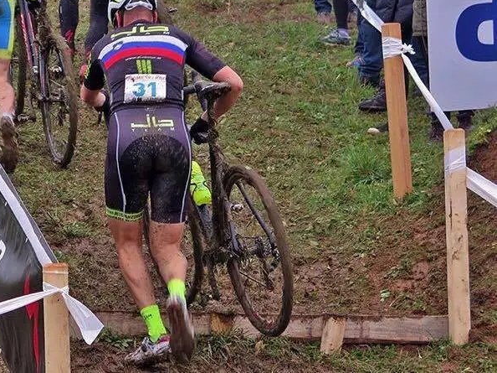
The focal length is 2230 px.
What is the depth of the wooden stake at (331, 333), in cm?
1235.2
